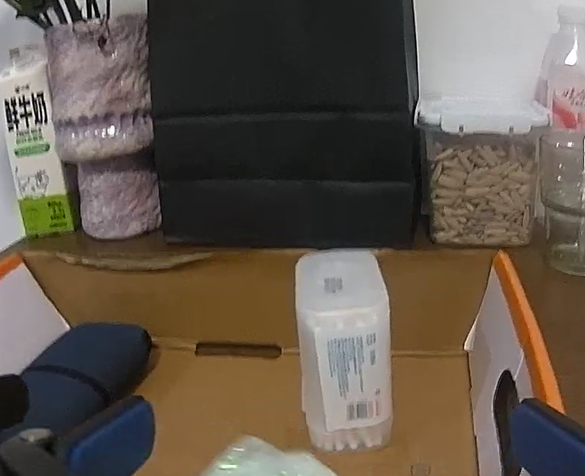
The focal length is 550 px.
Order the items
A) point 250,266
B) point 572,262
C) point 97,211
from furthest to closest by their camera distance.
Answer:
point 97,211
point 572,262
point 250,266

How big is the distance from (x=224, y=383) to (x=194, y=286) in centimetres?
6.6

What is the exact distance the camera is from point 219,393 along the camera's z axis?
0.32 metres

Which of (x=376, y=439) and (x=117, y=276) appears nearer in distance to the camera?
(x=376, y=439)

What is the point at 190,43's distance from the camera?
50.6 centimetres

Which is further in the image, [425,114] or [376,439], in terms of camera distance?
[425,114]

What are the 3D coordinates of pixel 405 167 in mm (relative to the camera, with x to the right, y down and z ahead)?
(99, -63, 480)

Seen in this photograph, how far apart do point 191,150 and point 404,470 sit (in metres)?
0.39

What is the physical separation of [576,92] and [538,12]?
4.05 inches

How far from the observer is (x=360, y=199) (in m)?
0.50

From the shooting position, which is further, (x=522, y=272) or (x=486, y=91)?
(x=486, y=91)

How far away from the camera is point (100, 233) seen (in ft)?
1.98

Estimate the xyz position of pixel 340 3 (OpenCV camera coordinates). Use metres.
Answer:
(0.039, -0.205, 0.448)

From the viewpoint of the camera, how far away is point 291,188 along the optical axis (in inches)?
20.47

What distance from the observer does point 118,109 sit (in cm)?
54.8

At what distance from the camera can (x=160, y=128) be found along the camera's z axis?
542mm

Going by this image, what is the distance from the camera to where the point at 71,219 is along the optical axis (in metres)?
0.65

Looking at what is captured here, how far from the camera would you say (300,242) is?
0.53m

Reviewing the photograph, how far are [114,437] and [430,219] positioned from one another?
43.9 centimetres

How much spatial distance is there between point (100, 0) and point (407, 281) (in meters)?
0.47

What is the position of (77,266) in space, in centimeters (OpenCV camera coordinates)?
(-15.3, 1.9, 37.0)

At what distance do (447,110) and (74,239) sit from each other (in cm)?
44.3

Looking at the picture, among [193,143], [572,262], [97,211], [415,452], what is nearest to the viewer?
[415,452]
